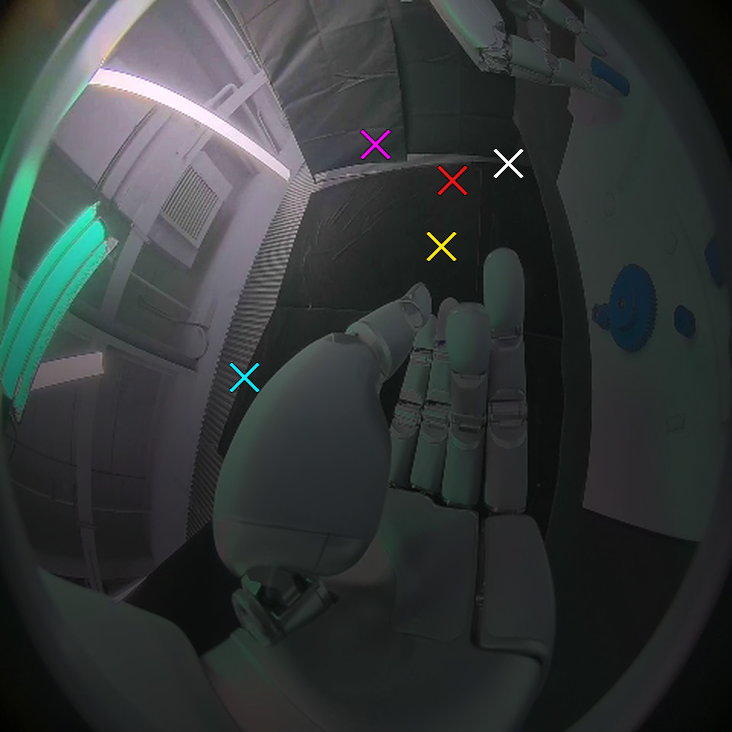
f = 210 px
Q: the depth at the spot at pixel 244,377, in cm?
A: 103.3 cm
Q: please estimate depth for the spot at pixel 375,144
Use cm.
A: 93.7 cm
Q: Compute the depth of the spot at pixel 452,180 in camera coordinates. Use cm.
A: 86.5 cm
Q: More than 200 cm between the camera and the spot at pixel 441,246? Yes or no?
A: no
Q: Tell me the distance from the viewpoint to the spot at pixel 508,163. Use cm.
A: 76.8 cm
